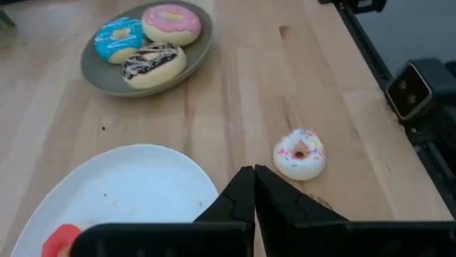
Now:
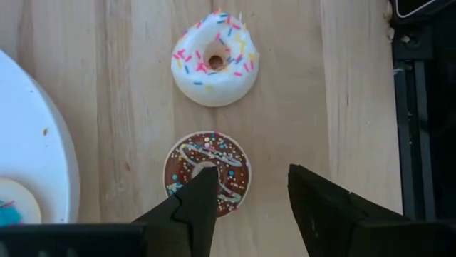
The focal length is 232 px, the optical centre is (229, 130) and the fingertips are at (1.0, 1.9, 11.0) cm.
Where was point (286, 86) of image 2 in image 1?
[346, 166]
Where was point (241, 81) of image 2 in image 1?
[318, 161]
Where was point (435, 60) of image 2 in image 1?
[442, 141]
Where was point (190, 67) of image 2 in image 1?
[288, 157]
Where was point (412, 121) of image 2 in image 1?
[444, 179]
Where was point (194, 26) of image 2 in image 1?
[284, 137]
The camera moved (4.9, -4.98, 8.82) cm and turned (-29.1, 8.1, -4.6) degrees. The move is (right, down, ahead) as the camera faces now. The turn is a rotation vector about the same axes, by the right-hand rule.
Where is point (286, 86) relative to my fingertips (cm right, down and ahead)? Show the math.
Same point in image 1: (346, 166)
Lens distortion: small
Without the rotation = (346, 166) rotated by (29.1, -8.1, 4.6) degrees = (312, 54)
Disparity in y = 54 - 86 = -32 px
Pixels from centre = 54 - 130 = -76 px
Depth = (focal length * move down - pixels from centre * move ahead) / disparity = (232 * (-4.98) - (-76) * 8.82) / (-32) = (-1155.36 - (-670.32)) / (-32) = -485.04 / (-32) = 15.2 cm
Right of the camera = (x - centre x) * depth / focal length = (286 - 229) * 15.2 / 232 = 3.7 cm
Down from the camera = (y - centre y) * depth / focal length = (86 - 130) * 15.2 / 232 = -2.9 cm
From the fingertips = (right, down, depth) - fingertips = (3.7, -2.9, 15.2) - (1.0, 1.9, 11.0) = (2.7, -4.8, 4.2) cm
Would the fingertips close on that exact spot? no
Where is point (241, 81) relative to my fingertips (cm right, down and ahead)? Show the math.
Same point in image 1: (318, 161)
Lens distortion: small
Without the rotation = (318, 161) rotated by (29.1, -8.1, 4.6) degrees = (287, 46)
Disparity in x = 287 - 241 = 46 px
Pixels from centre = 287 - 229 = 58 px
Depth = (focal length * move right - pixels from centre * move ahead) / disparity = (232 * 4.9 - 58 * 8.82) / 46 = (1136.8 - 511.56) / 46 = 625.24 / 46 = 13.6 cm
Right of the camera = (x - centre x) * depth / focal length = (241 - 229) * 13.6 / 232 = 0.7 cm
Down from the camera = (y - centre y) * depth / focal length = (81 - 130) * 13.6 / 232 = -2.9 cm
From the fingertips = (right, down, depth) - fingertips = (0.7, -2.9, 13.6) - (1.0, 1.9, 11.0) = (-0.3, -4.8, 2.6) cm
Would the fingertips close on that exact spot? no
